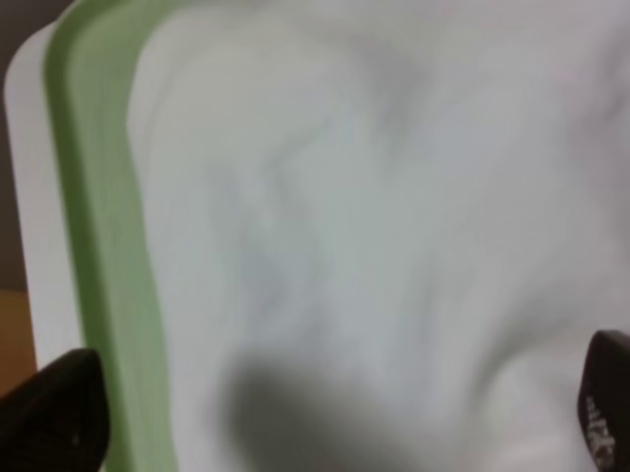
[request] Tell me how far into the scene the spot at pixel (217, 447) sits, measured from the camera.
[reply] 0.221 m
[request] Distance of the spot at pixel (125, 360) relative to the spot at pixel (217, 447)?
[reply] 0.056 m
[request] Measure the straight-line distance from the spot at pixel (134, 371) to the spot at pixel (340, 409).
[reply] 0.088 m
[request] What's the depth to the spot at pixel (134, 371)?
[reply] 0.242 m
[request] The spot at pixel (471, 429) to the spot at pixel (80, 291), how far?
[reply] 0.167 m
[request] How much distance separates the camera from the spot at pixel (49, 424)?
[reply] 0.102 m
